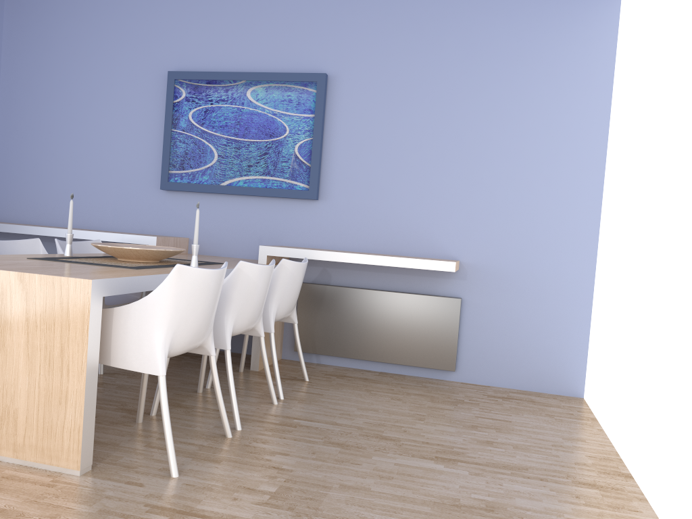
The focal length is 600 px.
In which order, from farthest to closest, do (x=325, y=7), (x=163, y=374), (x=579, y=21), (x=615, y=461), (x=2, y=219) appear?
(x=2, y=219) → (x=325, y=7) → (x=579, y=21) → (x=615, y=461) → (x=163, y=374)

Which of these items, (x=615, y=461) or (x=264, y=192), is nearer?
(x=615, y=461)

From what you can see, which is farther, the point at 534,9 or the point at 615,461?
the point at 534,9

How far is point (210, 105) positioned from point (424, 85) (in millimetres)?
1595

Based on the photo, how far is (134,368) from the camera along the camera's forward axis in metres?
2.29

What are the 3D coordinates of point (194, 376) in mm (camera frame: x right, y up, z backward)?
(-950, -730, -3752)

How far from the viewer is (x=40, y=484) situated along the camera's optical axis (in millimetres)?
2085

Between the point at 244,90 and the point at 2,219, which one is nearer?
the point at 244,90

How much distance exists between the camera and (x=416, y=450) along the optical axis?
107 inches

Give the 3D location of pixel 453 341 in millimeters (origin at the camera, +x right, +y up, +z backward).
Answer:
(731, -560, -4089)

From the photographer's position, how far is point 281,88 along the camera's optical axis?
4.35 m

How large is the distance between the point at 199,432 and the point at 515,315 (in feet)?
7.51

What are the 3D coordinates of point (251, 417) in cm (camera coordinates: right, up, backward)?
(-48, -79, -302)

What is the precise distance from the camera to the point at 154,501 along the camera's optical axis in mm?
2026

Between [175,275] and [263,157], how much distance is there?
2.28 meters

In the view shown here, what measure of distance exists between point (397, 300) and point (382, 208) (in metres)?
0.66

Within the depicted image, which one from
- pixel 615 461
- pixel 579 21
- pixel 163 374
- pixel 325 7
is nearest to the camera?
pixel 163 374

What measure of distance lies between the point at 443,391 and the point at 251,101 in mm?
2470

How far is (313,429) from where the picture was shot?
2.91m

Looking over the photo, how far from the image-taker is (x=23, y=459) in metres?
2.23

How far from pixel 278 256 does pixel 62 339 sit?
75.0 inches

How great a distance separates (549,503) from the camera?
2.27 meters

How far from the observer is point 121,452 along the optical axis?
2.43m
